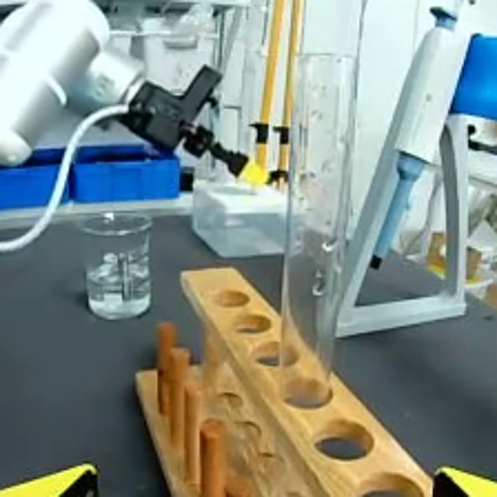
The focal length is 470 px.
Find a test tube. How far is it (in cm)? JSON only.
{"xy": [327, 96], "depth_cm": 13.4}
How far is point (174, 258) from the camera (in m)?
0.550
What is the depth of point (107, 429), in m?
0.274
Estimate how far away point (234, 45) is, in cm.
185.3
